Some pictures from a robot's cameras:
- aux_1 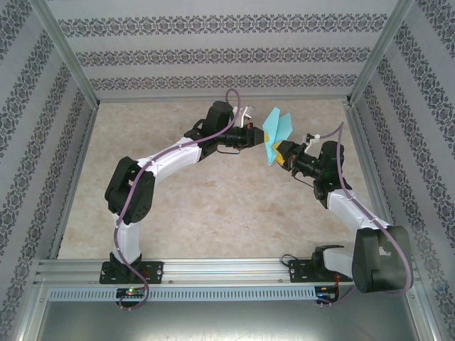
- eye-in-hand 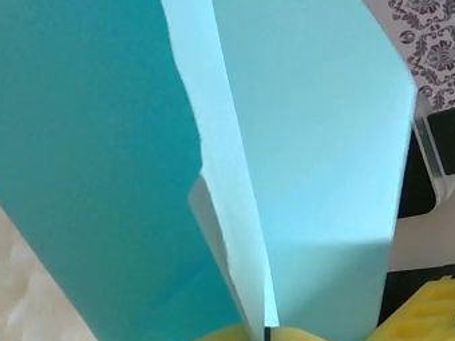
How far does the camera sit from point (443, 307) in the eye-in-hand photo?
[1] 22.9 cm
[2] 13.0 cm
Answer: [2] 13.0 cm
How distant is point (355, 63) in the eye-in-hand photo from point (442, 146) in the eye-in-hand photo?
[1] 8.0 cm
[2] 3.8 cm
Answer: [1] 8.0 cm
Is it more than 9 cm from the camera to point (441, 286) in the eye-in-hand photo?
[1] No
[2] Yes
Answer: [2] Yes
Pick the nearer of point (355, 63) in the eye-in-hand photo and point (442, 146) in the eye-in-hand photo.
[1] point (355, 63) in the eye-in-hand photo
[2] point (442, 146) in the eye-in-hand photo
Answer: [1] point (355, 63) in the eye-in-hand photo
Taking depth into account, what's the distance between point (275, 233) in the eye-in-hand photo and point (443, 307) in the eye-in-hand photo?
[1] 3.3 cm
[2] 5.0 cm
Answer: [2] 5.0 cm
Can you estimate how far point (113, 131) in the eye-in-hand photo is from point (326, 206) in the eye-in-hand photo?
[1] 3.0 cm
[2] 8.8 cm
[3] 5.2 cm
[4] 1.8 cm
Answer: [3] 5.2 cm
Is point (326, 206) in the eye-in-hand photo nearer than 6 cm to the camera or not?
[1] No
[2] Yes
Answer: [1] No
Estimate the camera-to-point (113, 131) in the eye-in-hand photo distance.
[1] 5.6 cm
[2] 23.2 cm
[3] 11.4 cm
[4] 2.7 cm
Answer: [3] 11.4 cm
